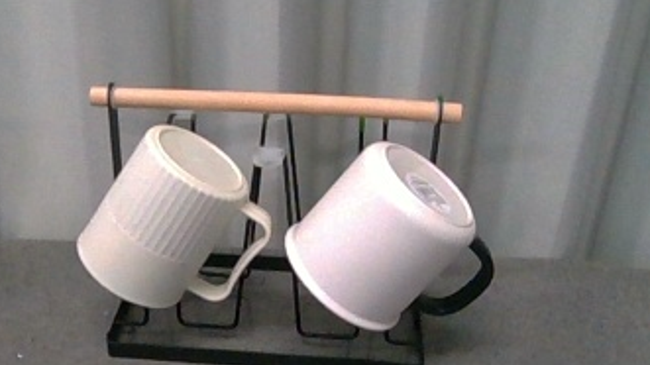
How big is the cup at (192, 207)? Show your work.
Physical size: about 11.4 cm
Edge pixels: (131, 302), (226, 156)
Size in the image = sqrt((226 - 131)^2 + (302 - 156)^2) = 174 px
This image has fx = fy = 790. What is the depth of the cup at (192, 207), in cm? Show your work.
Distance from the camera = focal length * physical size / size in the image = 790 * 11.4 / 174 = 51.8 cm
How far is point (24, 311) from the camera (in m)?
0.614
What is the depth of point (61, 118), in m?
0.651
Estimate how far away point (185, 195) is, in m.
0.471
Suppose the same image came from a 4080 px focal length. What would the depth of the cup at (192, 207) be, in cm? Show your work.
Distance from the camera = focal length * physical size / size in the image = 4080 * 11.4 / 174 = 267.3 cm
